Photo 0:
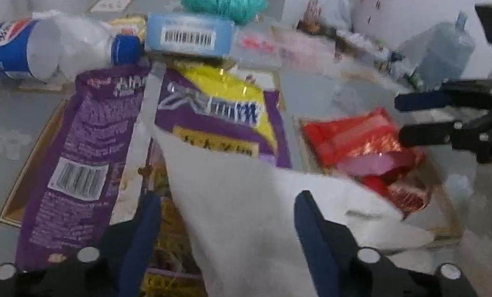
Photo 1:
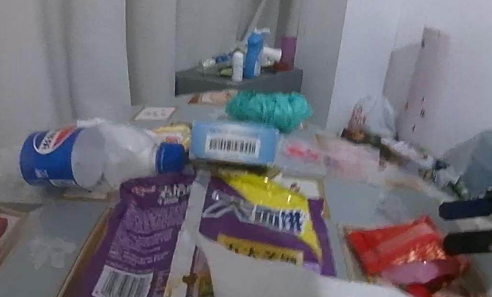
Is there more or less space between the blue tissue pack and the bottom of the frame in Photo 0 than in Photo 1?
more

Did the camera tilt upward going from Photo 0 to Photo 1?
yes

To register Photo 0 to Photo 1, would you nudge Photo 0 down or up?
down

